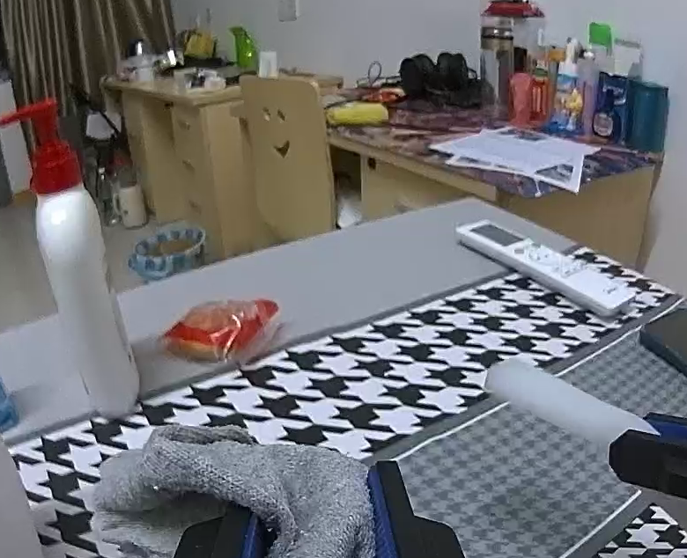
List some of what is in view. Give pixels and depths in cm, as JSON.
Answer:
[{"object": "grey knitted cloth", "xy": [251, 501], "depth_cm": 9.5}, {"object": "strip", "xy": [559, 408], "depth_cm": 19.1}]

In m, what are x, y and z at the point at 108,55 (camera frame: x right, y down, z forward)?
(-1.546, -1.553, 3.203)

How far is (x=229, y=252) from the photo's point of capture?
194.8 centimetres

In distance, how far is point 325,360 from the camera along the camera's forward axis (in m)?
0.375

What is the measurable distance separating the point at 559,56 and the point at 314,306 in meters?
0.997

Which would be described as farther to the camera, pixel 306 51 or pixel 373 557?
pixel 306 51

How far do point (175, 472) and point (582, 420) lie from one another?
0.151 meters

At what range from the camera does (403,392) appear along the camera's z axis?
0.343m

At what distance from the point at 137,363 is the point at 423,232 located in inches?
12.81

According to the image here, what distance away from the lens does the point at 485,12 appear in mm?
1194

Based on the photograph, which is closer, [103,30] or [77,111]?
[77,111]

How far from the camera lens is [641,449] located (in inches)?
6.13

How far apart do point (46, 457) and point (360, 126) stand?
92.2cm

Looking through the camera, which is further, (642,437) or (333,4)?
(333,4)

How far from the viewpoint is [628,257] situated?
1.097 meters

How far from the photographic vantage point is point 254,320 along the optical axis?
37.8 centimetres

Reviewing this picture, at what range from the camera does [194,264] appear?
1702 mm

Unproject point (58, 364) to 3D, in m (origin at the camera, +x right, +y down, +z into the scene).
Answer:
(-0.219, 0.062, 0.373)
